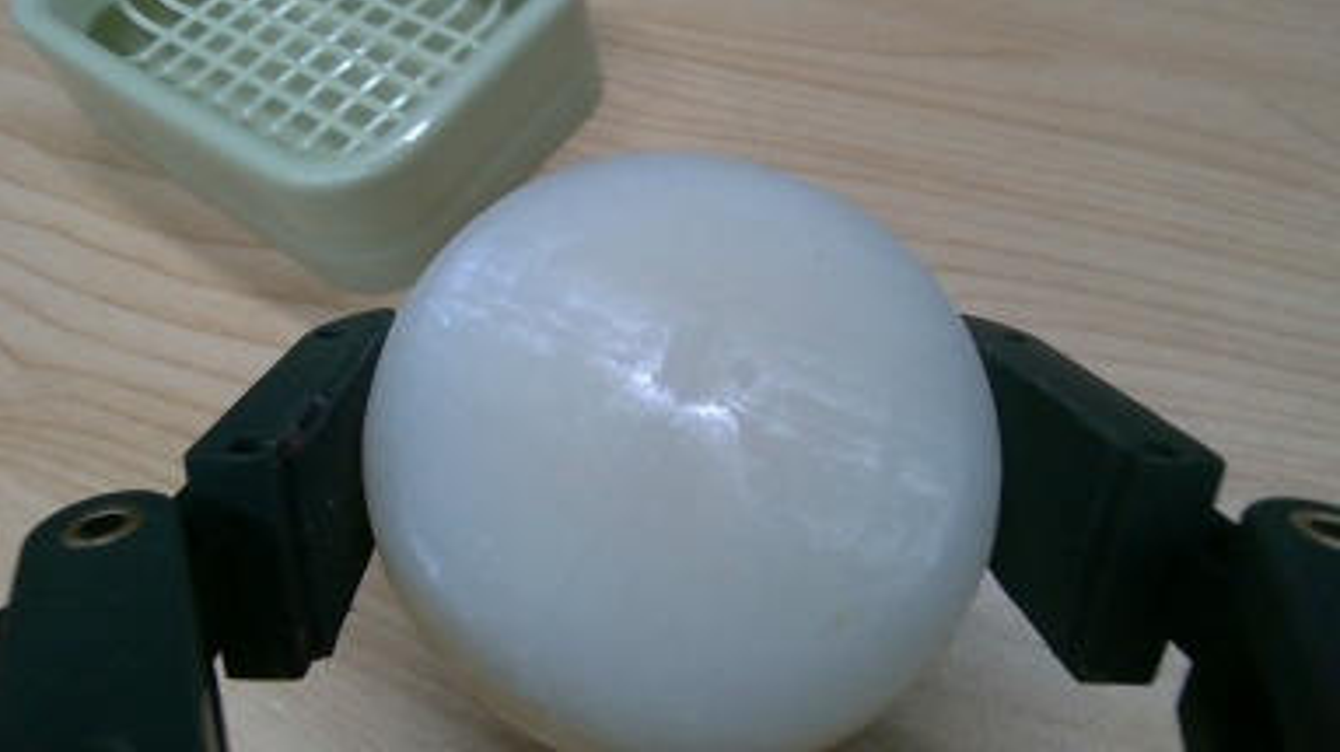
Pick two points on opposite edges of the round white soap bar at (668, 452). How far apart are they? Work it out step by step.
Actual size ≈ 6.1 cm
Edges: (369, 452), (995, 452)
Apparent size = 995 - 369 = 626 px
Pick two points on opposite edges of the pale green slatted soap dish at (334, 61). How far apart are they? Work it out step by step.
Actual size ≈ 12.0 cm
Edges: (78, 101), (593, 101)
Apparent size = 593 - 78 = 515 px
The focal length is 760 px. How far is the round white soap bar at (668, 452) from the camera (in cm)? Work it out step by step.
Distance = focal length * actual size / apparent size = 760 * 6.1 / 626 = 7.4 cm
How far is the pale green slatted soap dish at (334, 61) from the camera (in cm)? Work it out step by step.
Distance = focal length * actual size / apparent size = 760 * 12.0 / 515 = 17.7 cm
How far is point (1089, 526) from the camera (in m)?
0.07
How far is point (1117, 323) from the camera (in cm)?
14.2
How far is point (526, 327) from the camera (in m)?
0.07
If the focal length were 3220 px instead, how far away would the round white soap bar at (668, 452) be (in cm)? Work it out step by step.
Distance = focal length * actual size / apparent size = 3220 * 6.1 / 626 = 31.4 cm
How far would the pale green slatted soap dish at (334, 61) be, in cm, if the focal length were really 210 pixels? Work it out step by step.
Distance = focal length * actual size / apparent size = 210 * 12.0 / 515 = 4.9 cm
